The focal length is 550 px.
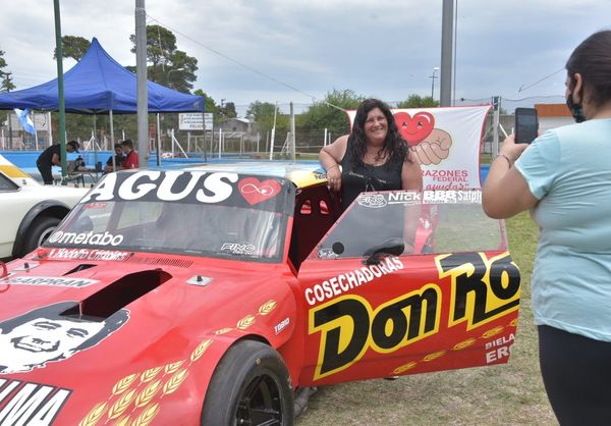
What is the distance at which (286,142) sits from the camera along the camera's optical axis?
2105 cm

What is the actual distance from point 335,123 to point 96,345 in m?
23.3

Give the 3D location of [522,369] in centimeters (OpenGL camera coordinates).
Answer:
(159, -114, -403)

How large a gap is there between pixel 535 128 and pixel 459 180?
7.30 m

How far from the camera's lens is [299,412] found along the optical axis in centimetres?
311

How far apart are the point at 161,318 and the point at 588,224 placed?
1.65m

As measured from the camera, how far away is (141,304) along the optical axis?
242 centimetres

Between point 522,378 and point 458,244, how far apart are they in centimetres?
128

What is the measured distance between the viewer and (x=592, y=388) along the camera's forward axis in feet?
5.08

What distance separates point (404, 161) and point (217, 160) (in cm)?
1874

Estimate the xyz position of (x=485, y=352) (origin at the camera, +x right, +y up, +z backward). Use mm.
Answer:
(1033, -799, -3166)

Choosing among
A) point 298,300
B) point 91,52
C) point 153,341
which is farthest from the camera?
point 91,52

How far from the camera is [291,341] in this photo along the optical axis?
2871mm

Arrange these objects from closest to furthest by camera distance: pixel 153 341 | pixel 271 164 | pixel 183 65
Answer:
pixel 153 341, pixel 271 164, pixel 183 65

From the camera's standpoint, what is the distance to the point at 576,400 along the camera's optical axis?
1.59m

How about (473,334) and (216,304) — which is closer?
(216,304)

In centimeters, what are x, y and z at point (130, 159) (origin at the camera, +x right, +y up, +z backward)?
(-410, 125, -1293)

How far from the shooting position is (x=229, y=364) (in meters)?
2.21

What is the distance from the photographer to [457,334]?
3.10 m

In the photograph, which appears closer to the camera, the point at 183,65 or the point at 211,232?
the point at 211,232

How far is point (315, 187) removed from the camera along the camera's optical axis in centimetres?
408

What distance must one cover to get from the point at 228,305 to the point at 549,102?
14.4 metres

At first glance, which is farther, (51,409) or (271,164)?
(271,164)
